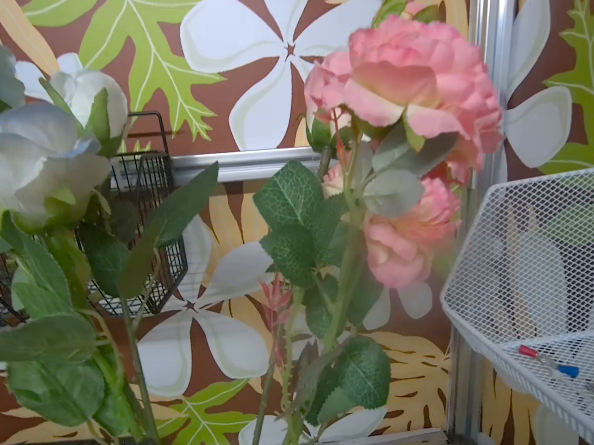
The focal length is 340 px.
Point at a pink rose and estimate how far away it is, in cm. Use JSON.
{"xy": [420, 76], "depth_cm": 12.1}
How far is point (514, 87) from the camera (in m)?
0.373
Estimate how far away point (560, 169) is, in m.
0.319
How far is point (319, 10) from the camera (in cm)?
37.4
